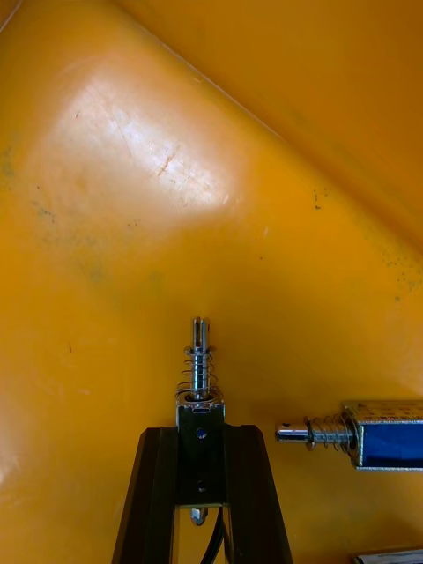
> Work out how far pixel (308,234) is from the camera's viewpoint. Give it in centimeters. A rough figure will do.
roughly 11 centimeters
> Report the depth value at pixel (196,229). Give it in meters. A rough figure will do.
roughly 0.11 meters
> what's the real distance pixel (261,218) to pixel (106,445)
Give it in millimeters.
roughly 87 millimeters
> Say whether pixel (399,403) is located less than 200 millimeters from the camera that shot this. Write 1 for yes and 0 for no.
1
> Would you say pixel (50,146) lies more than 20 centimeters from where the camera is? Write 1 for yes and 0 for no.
0
